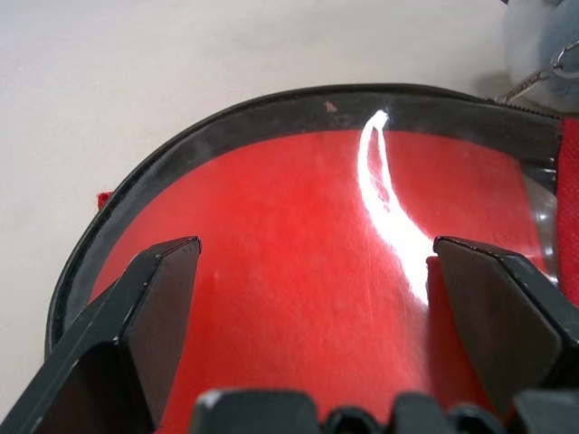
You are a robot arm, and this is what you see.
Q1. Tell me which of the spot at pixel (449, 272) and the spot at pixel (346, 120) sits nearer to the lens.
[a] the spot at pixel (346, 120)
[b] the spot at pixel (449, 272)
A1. b

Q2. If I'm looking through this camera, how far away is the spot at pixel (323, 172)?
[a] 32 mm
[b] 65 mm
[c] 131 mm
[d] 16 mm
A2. c

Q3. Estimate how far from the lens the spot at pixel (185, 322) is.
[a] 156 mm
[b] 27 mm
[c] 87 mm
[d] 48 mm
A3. c

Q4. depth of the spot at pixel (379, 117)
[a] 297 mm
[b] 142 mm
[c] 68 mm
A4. b

